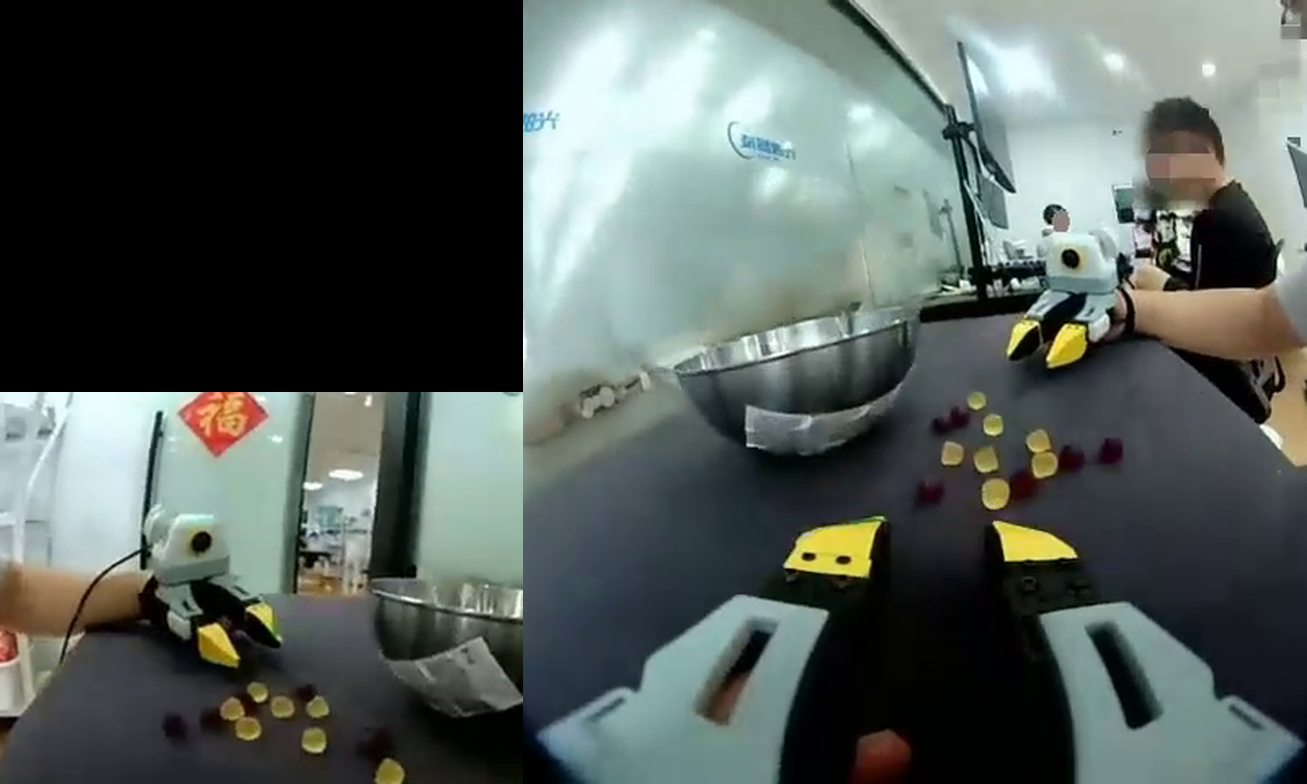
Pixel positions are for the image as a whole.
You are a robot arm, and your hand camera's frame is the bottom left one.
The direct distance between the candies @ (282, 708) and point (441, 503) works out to 795 mm.
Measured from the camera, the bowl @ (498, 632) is 162 mm away.
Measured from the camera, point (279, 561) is 1953 mm away.
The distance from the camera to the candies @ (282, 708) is 250 mm.
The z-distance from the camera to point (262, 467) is 1879 mm.
